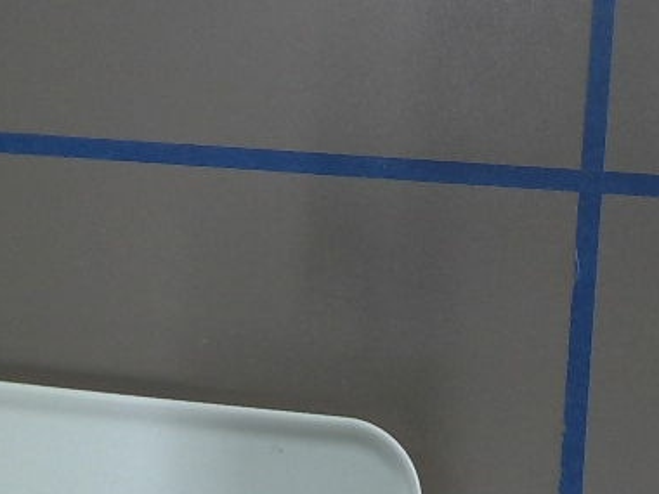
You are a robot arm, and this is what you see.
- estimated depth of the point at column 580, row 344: 34.0 cm.
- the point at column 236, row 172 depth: 37.7 cm.
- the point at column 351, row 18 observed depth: 37.7 cm.
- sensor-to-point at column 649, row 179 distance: 34.4 cm.
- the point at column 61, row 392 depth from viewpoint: 37.2 cm.
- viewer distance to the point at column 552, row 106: 35.5 cm.
